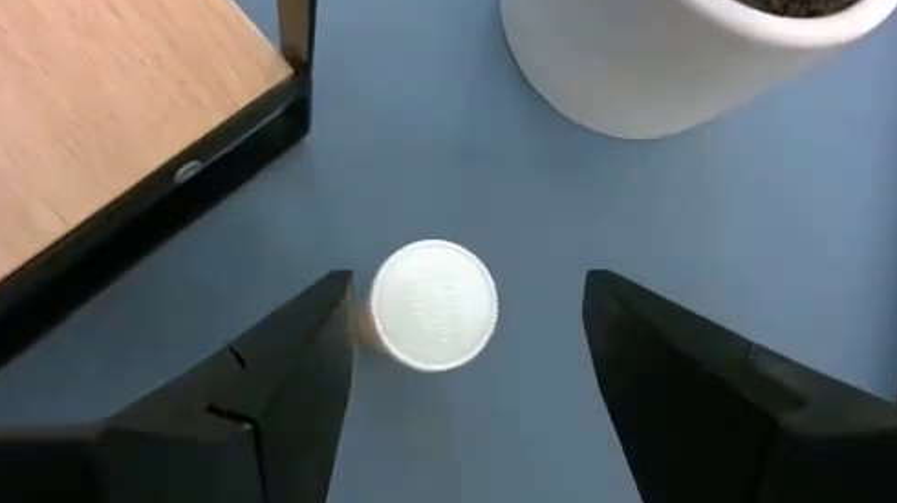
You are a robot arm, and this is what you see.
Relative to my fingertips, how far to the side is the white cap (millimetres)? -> Probably 8 millimetres left.
